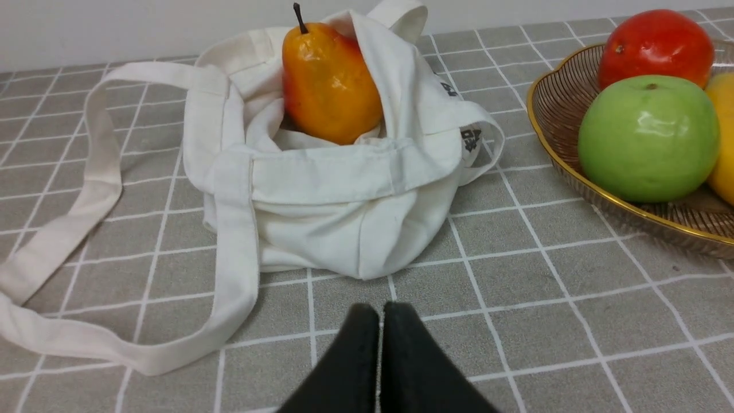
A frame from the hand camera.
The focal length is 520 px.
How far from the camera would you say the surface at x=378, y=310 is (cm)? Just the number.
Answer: 27.8
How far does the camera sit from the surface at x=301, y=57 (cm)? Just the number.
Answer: 35.1
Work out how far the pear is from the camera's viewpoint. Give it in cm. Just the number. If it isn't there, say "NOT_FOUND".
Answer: 35.3
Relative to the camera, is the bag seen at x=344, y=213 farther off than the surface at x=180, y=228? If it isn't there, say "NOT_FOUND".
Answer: nope
